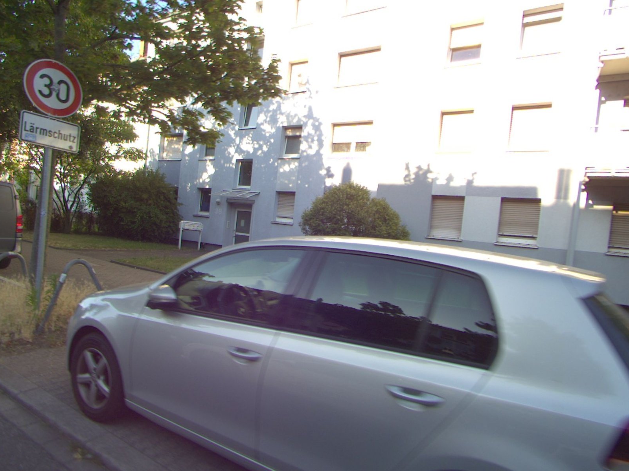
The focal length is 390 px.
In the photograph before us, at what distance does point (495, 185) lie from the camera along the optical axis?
12.4m

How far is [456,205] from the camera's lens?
43.2 ft

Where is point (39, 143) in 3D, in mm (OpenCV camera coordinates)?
(-3046, -981, 4175)

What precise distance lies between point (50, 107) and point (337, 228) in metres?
8.47

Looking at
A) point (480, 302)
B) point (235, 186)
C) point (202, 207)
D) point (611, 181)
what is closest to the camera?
point (480, 302)

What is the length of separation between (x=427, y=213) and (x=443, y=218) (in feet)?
1.78

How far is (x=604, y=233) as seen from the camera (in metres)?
11.0

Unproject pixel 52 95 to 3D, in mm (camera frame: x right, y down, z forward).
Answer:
(-2949, -1512, 4260)

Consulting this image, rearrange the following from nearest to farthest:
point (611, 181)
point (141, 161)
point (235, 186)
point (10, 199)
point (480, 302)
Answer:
1. point (480, 302)
2. point (10, 199)
3. point (611, 181)
4. point (235, 186)
5. point (141, 161)

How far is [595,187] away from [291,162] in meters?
10.6

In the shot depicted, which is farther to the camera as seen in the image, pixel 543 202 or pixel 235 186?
pixel 235 186

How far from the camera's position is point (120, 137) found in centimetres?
1714

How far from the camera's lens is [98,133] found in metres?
13.1

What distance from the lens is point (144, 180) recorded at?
61.9ft

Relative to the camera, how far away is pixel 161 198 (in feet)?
60.1

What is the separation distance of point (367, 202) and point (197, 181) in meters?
10.5

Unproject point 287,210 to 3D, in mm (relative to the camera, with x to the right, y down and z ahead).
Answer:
(-1208, -1038, 17122)

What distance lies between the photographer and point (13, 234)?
7644 millimetres

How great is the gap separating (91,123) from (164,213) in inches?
235

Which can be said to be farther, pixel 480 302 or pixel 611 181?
pixel 611 181

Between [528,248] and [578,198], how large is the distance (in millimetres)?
2176

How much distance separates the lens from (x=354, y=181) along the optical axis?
15275 millimetres
